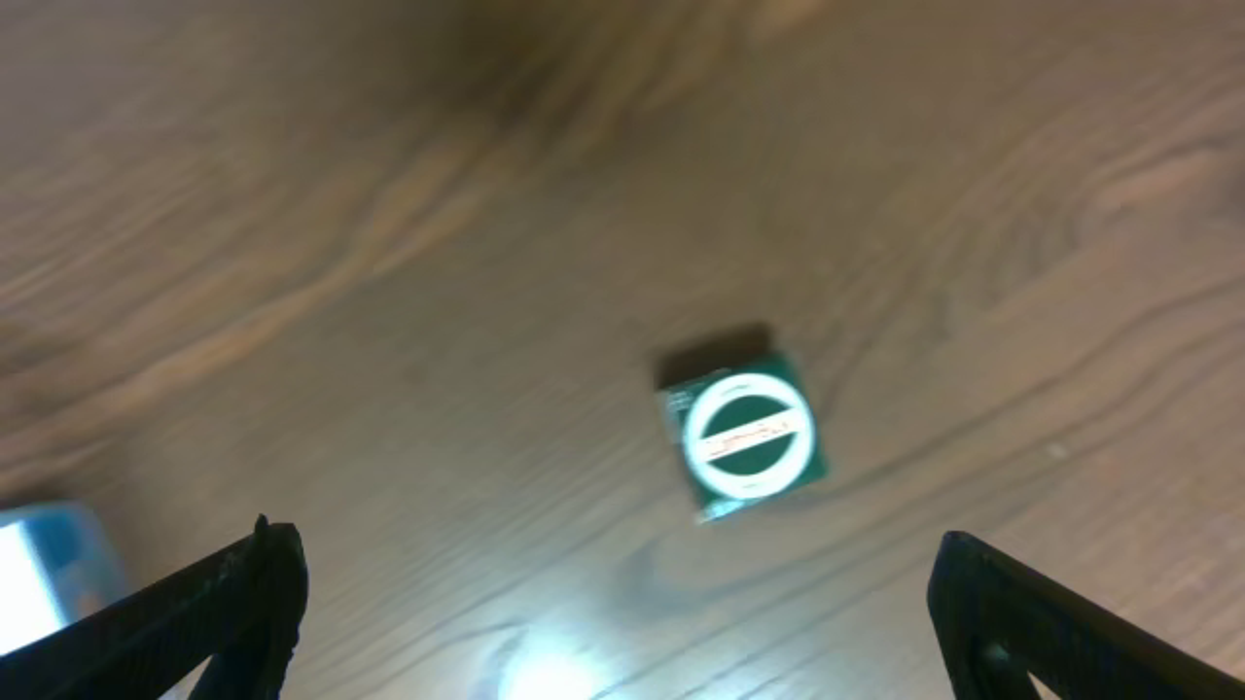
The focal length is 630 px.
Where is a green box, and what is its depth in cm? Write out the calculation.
Location: (736, 411)
Edge pixels: (724, 369), (769, 498)
Apparent size = sqrt((769 - 724)**2 + (498 - 369)**2) = 137 px
True size ~ 6.1 cm
Depth = focal length * true size / apparent size = 630 * 6.1 / 137 = 28.1 cm
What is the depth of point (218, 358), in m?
0.297
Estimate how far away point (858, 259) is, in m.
0.317
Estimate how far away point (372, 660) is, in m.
0.297
